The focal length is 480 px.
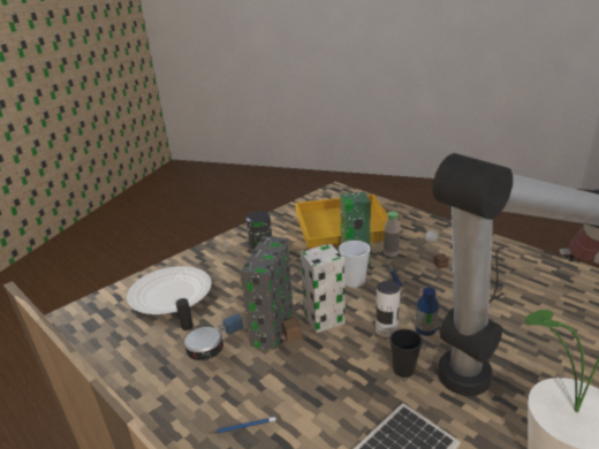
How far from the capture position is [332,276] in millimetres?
1095

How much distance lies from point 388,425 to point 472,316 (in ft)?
0.85

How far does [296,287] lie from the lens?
1.32 m

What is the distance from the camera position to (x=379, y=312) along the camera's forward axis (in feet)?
3.58

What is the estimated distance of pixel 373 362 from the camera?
3.447ft

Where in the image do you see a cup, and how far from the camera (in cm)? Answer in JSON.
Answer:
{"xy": [355, 263], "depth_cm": 125.9}

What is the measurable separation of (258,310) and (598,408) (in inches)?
26.12

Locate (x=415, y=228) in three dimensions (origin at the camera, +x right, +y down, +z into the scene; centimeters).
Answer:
(38.5, 1.4, 158.0)

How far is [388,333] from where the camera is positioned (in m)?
1.11

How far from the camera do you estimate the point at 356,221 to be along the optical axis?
4.399ft

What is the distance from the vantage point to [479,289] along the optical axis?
0.83 metres

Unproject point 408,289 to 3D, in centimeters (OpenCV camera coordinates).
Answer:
(29.5, 17.6, 128.2)

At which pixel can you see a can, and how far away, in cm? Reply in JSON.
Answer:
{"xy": [204, 343], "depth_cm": 108.9}

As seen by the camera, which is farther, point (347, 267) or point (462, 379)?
point (347, 267)

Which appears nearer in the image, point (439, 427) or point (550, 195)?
point (550, 195)

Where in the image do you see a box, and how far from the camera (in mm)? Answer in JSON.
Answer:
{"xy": [355, 218], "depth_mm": 1335}

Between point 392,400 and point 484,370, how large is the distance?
201 mm

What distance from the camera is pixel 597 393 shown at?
0.77 m

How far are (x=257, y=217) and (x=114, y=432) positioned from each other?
73.4 cm
